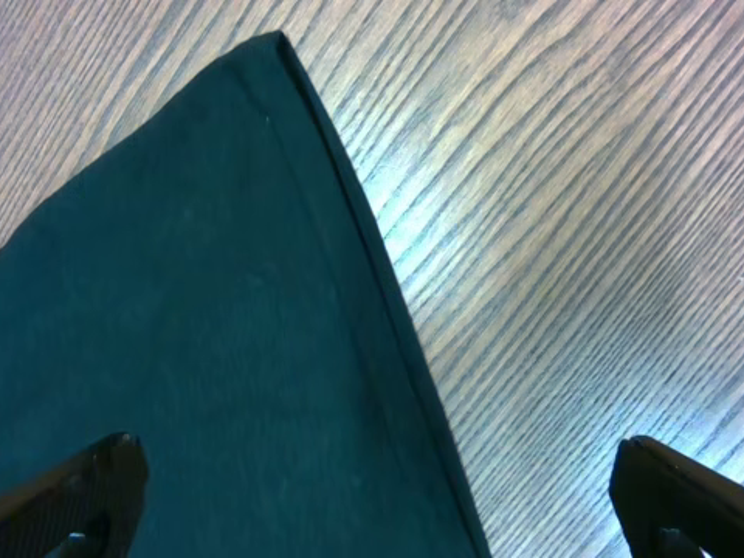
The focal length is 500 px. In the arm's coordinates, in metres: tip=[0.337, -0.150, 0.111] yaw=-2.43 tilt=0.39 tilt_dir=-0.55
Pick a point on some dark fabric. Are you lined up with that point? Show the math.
Dark fabric: pixel (182, 312)
Spot straight below the gripper: (413, 344)
Gap right in the image ≈ -0.102 m
Gap up in the image ≈ 0.012 m
Image right, in the arm's axes = (cos(yaw), sin(yaw)) = (cos(-2.43), sin(-2.43)) = (-0.757, -0.653)
Image up, in the arm's axes = (-sin(yaw), cos(yaw)) = (0.653, -0.757)
Move = gap right × image right + gap up × image up = -0.102 × (-0.757, -0.653) + 0.012 × (0.653, -0.757) = (0.085, 0.058) m
New position = tip + move = (0.337, -0.150) + (0.085, 0.058) = (0.422, -0.092) m
Distance to move = √(0.085² + 0.058²) = 0.103 m
Lined up (within 0.02 m)? 0.103 ≥ 0.02, so no
